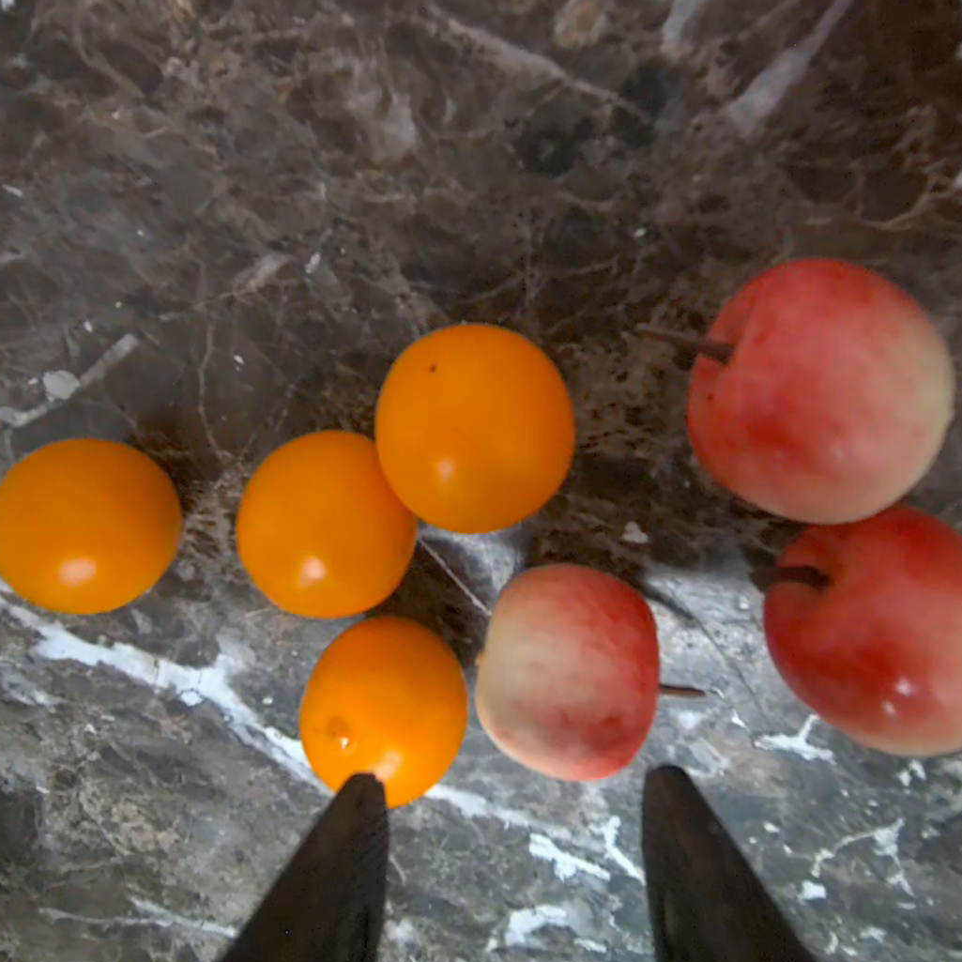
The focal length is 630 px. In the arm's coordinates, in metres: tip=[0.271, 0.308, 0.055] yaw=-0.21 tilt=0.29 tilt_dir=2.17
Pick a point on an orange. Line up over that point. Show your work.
Orange: at (383, 712)
Going straight down, the gripper lands at: (531, 758)
Error right in the image ≈ -0.029 m
Error up in the image ≈ 0.000 m
Image right, in the arm's axes = (cos(yaw), sin(yaw)) = (cos(-0.21), sin(-0.21)) = (0.978, -0.208)
Image up, in the arm's axes = (-sin(yaw), cos(yaw)) = (0.208, 0.978)
Move = error right × image right + error up × image up = -0.029 × (0.978, -0.208) + 0.000 × (0.208, 0.978) = (-0.028, 0.006) m
Goal = tip + move = (0.271, 0.308) + (-0.028, 0.006) = (0.243, 0.314) m
Distance to move = √((-0.028)² + 0.006²) = 0.029 m
Already lined up (within 0.02 m)? 0.029 ≥ 0.02, so no
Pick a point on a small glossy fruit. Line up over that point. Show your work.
Small glossy fruit: at (327, 532)
Going straight down, the gripper lands at: (531, 758)
Error right in the image ≈ -0.037 m
Error up in the image ≈ 0.032 m
Image right, in the arm's axes = (cos(yaw), sin(yaw)) = (cos(-0.21), sin(-0.21)) = (0.978, -0.208)
Image up, in the arm's axes = (-sin(yaw), cos(yaw)) = (0.208, 0.978)
Move = error right × image right + error up × image up = -0.037 × (0.978, -0.208) + 0.032 × (0.208, 0.978) = (-0.030, 0.039) m
Goal = tip + move = (0.271, 0.308) + (-0.030, 0.039) = (0.241, 0.347) m
Distance to move = √((-0.030)² + 0.039²) = 0.049 m
Already lined up (within 0.02 m)? 0.049 ≥ 0.02, so no
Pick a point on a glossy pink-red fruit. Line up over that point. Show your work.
Glossy pink-red fruit: at (896, 649)
Going straight down, the gripper lands at: (531, 758)
Error right in the image ≈ 0.052 m
Error up in the image ≈ 0.025 m
Image right, in the arm's axes = (cos(yaw), sin(yaw)) = (cos(-0.21), sin(-0.21)) = (0.978, -0.208)
Image up, in the arm's axes = (-sin(yaw), cos(yaw)) = (0.208, 0.978)
Move = error right × image right + error up × image up = 0.052 × (0.978, -0.208) + 0.025 × (0.208, 0.978) = (0.056, 0.014) m
Goal = tip + move = (0.271, 0.308) + (0.056, 0.014) = (0.327, 0.322) m
Distance to move = √(0.056² + 0.014²) = 0.058 m
Already lined up (within 0.02 m)? 0.058 ≥ 0.02, so no
